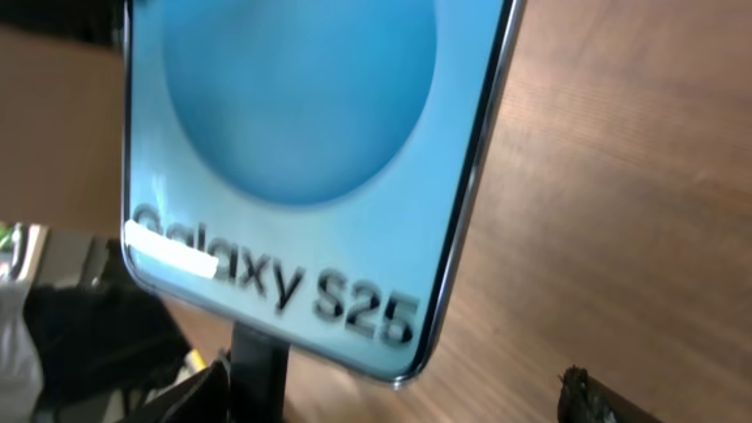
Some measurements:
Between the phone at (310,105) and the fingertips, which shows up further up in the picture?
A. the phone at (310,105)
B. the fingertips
A
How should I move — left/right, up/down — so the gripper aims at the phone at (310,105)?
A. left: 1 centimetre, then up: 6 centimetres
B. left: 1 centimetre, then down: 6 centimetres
A
